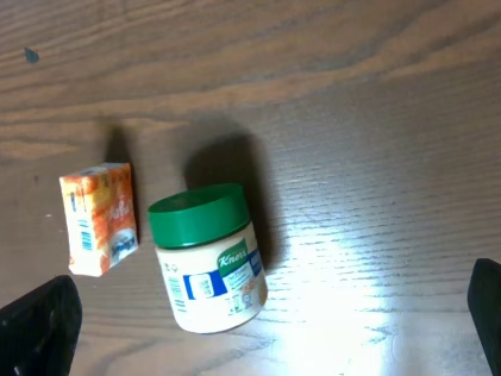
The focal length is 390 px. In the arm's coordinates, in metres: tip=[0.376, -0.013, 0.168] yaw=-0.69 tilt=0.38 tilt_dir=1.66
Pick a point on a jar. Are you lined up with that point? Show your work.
Jar: at (202, 231)
Where the gripper would land: (336, 171)
Gap right in the image: about -0.072 m
Gap up in the image: about -0.029 m
Image right, in the arm's axes = (cos(yaw), sin(yaw)) = (cos(-0.69), sin(-0.69)) = (0.771, -0.637)
Image up, in the arm's axes = (-sin(yaw), cos(yaw)) = (0.637, 0.771)
Move = gap right * image right + gap up * image up = -0.072 * (0.771, -0.637) + (-0.029) * (0.637, 0.771) = (-0.074, 0.024) m
Goal = tip + move = (0.376, -0.013) + (-0.074, 0.024) = (0.302, 0.011) m
Length of the move = sqrt((-0.074)^2 + 0.024^2) = 0.078 m
Lined up (within 0.02 m)? 0.078 >= 0.02, so no
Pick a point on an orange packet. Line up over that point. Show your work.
Orange packet: at (96, 189)
Where the gripper would land: (336, 171)
Gap right in the image: about -0.164 m
Gap up in the image: about -0.015 m
Image right, in the arm's axes = (cos(yaw), sin(yaw)) = (cos(-0.69), sin(-0.69)) = (0.771, -0.637)
Image up, in the arm's axes = (-sin(yaw), cos(yaw)) = (0.637, 0.771)
Move = gap right * image right + gap up * image up = -0.164 * (0.771, -0.637) + (-0.015) * (0.637, 0.771) = (-0.136, 0.093) m
Goal = tip + move = (0.376, -0.013) + (-0.136, 0.093) = (0.240, 0.080) m
Length of the move = sqrt((-0.136)^2 + 0.093^2) = 0.165 m
Already lined up (within 0.02 m)? 0.165 >= 0.02, so no
